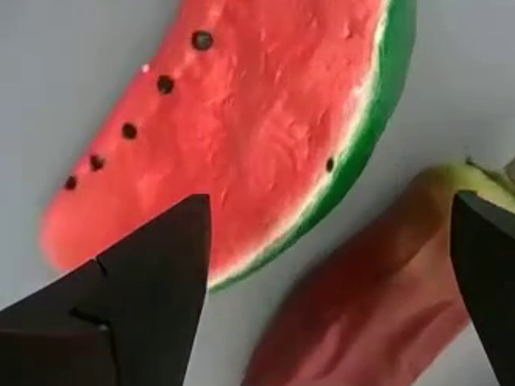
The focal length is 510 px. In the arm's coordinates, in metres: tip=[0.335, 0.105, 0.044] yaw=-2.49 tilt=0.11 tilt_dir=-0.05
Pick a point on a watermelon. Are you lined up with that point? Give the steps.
Watermelon: pixel (252, 77)
Going straight down, the gripper lands at: (342, 207)
Offset right in the image: about -0.022 m
Offset up in the image: about 0.028 m
Image right, in the arm's axes = (cos(yaw), sin(yaw)) = (cos(-2.49), sin(-2.49)) = (-0.795, -0.606)
Image up, in the arm's axes = (-sin(yaw), cos(yaw)) = (0.606, -0.795)
Move = offset right * image right + offset up * image up = -0.022 * (-0.795, -0.606) + 0.028 * (0.606, -0.795) = (0.034, -0.009) m
New position = tip + move = (0.335, 0.105) + (0.034, -0.009) = (0.369, 0.096) m
Distance to move = sqrt(0.034^2 + (-0.009)^2) = 0.035 m
Lined up (within 0.02 m)? 0.035 >= 0.02, so no
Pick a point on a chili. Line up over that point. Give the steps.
Chili: pixel (375, 294)
Going straight down, the gripper lands at: (342, 207)
Offset right in the image: about 0.009 m
Offset up in the image: about -0.029 m
Image right, in the arm's axes = (cos(yaw), sin(yaw)) = (cos(-2.49), sin(-2.49)) = (-0.795, -0.606)
Image up, in the arm's axes = (-sin(yaw), cos(yaw)) = (0.606, -0.795)
Move = offset right * image right + offset up * image up = 0.009 * (-0.795, -0.606) + (-0.029) * (0.606, -0.795) = (-0.025, 0.018) m
New position = tip + move = (0.335, 0.105) + (-0.025, 0.018) = (0.310, 0.123) m
Distance to move = sqrt((-0.025)^2 + 0.018^2) = 0.031 m
Lined up before the move (within 0.02 m)? 0.031 >= 0.02, so no
